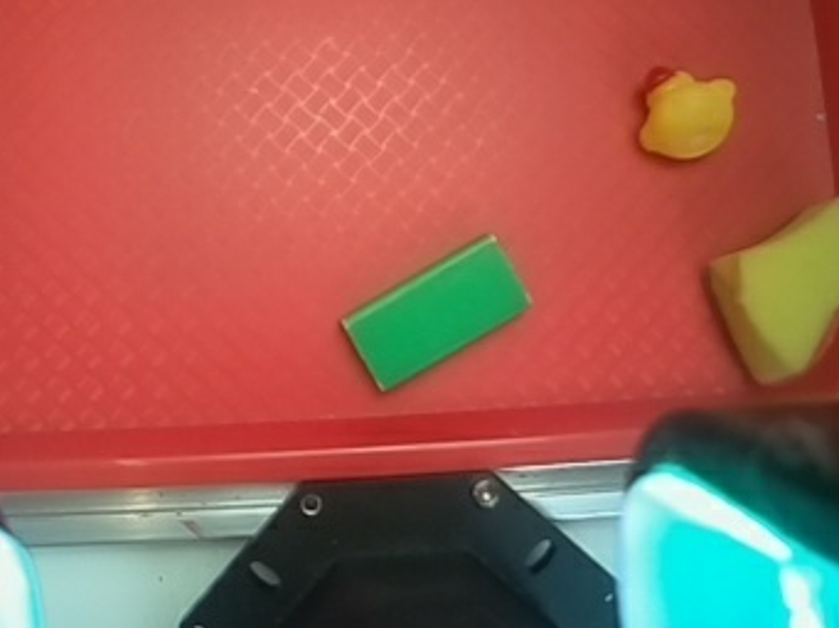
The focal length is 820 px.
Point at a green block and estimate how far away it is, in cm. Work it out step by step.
Location: (434, 314)
Endpoints: (359, 359), (515, 269)
Apparent size = √((515 - 359)² + (359 - 269)²) = 180 px
Physical size ≈ 6.3 cm
Distance from the camera = focal length · physical size / apparent size = 820 · 6.3 / 180 = 28.7 cm
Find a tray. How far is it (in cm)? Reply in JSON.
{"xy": [205, 134], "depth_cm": 29.6}
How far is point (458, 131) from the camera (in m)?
0.298
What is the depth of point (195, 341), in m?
0.290
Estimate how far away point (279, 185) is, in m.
0.295
